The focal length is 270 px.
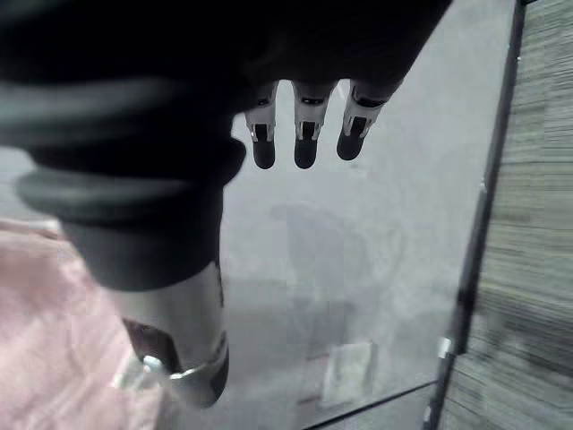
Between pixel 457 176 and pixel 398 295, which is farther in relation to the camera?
pixel 457 176

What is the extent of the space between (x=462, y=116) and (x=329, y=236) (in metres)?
0.369

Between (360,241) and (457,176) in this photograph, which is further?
(457,176)

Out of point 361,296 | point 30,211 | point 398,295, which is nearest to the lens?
point 30,211

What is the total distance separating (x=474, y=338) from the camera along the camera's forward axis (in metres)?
0.589

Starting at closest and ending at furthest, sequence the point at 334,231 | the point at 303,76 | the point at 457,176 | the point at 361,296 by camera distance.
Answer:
the point at 303,76
the point at 334,231
the point at 361,296
the point at 457,176

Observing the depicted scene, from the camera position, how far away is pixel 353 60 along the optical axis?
0.063 m

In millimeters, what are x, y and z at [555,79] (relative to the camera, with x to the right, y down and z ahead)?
(620, -327, 587)

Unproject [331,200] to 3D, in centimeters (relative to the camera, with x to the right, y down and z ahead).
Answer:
(6.3, -3.0, 32.0)

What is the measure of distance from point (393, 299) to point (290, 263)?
21.0cm

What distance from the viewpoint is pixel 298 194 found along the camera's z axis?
11.48 inches

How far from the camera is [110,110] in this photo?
4.2cm

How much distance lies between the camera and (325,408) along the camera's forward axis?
0.346 metres

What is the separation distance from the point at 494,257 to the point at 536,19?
562 mm

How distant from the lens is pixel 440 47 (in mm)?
421

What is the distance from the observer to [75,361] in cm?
19.3

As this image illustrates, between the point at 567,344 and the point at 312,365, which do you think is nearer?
the point at 312,365

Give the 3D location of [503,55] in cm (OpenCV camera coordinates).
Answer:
(47.6, -35.8, 56.4)

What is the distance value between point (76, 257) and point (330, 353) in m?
0.293

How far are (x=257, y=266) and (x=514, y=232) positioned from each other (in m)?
0.637

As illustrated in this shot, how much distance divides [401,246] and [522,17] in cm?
67.9

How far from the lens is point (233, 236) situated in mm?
253

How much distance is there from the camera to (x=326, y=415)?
1.143 ft
